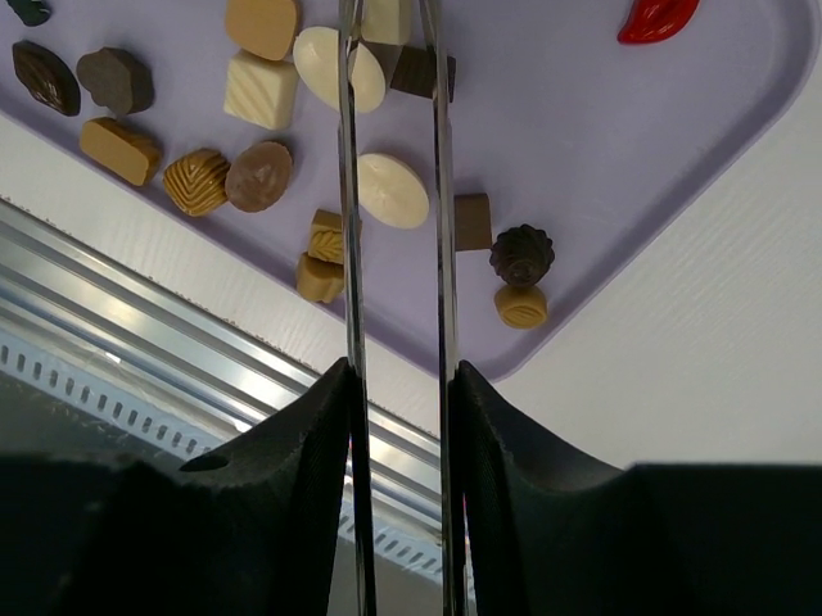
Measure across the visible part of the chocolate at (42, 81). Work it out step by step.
True size: about 1.9 cm
Edges: (30, 92), (63, 64)
Apparent size = sqrt((63 - 30)^2 + (92 - 64)^2) = 43 px
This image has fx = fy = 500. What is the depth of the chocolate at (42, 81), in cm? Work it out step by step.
Depth = focal length * true size / apparent size = 500 * 1.9 / 43 = 22.1 cm
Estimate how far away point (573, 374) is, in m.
0.28
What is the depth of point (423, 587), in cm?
40.1
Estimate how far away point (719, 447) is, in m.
0.29
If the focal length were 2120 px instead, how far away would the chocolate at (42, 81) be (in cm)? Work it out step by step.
Depth = focal length * true size / apparent size = 2120 * 1.9 / 43 = 93.7 cm
